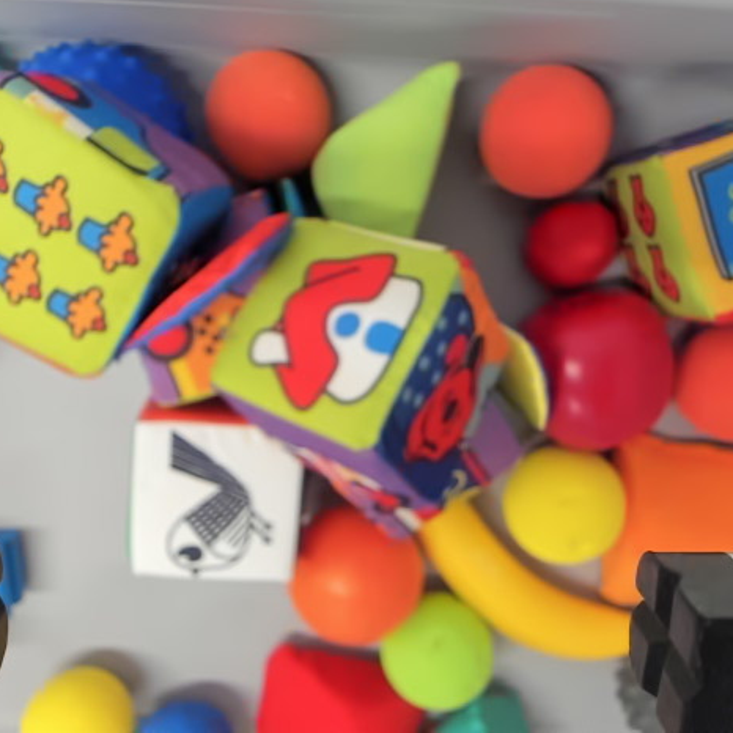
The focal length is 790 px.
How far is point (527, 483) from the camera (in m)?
0.404
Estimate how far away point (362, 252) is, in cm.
29.0
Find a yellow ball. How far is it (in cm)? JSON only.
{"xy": [565, 505], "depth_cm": 39.5}
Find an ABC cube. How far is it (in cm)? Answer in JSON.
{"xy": [727, 214], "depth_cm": 34.7}
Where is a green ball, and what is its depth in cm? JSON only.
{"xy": [439, 651], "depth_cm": 41.2}
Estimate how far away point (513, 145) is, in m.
0.362
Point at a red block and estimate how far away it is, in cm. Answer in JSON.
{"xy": [326, 694], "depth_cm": 43.8}
